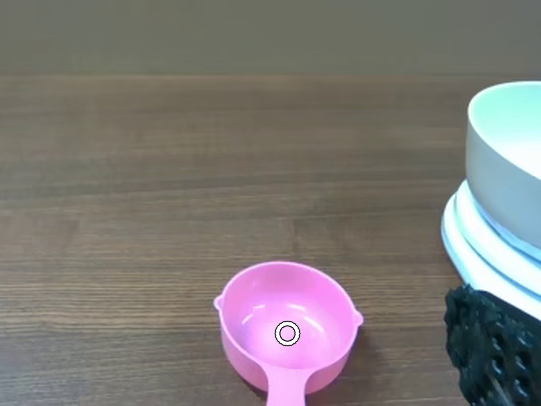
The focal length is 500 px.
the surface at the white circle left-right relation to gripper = right
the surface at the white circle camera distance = 28 centimeters
